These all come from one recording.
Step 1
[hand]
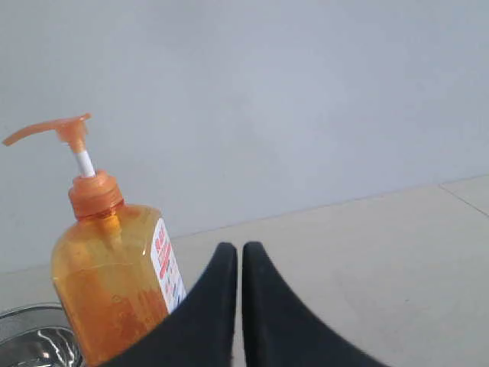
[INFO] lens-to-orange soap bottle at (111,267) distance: 10.3 inches.
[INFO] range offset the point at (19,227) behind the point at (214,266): 23.2 inches.
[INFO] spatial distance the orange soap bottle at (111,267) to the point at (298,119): 18.0 inches.
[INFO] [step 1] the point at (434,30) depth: 24.2 inches.
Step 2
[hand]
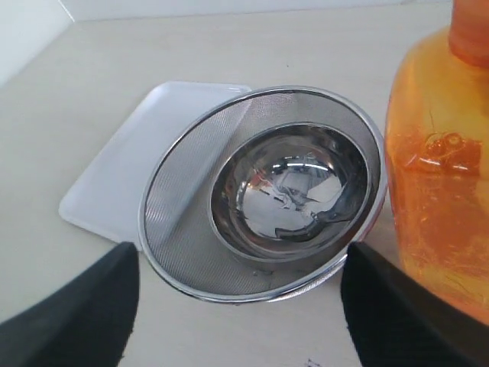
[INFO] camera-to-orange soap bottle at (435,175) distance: 5.8 inches.
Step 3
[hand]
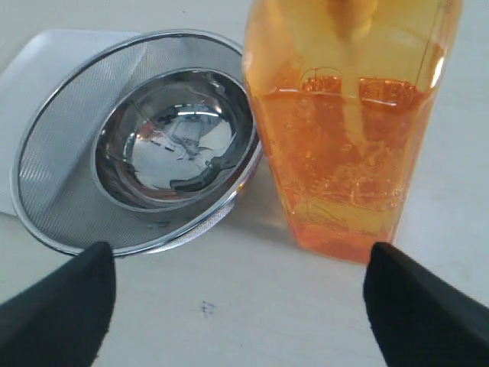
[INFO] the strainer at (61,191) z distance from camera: 13.9 inches.
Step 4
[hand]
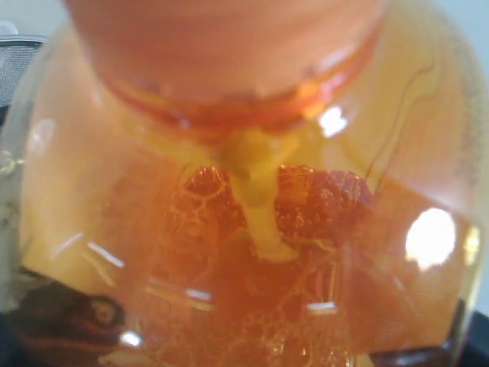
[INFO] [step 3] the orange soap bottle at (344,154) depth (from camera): 6.2 inches.
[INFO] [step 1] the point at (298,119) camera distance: 25.6 inches.
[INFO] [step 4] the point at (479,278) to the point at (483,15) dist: 9.0 inches.
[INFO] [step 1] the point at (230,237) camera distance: 26.6 inches.
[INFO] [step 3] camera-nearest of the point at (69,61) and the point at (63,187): The point at (63,187).
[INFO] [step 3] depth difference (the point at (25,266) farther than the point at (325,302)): 2.9 inches.
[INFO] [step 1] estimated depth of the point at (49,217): 26.9 inches.
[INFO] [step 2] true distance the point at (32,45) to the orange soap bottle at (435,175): 40.4 inches.
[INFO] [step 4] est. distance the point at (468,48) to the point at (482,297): 7.7 inches.
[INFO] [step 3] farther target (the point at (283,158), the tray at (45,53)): The tray at (45,53).
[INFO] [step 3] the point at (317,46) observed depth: 5.4 inches.
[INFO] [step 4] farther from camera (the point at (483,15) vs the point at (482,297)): The point at (483,15).
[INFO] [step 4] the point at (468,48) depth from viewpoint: 12.0 inches.
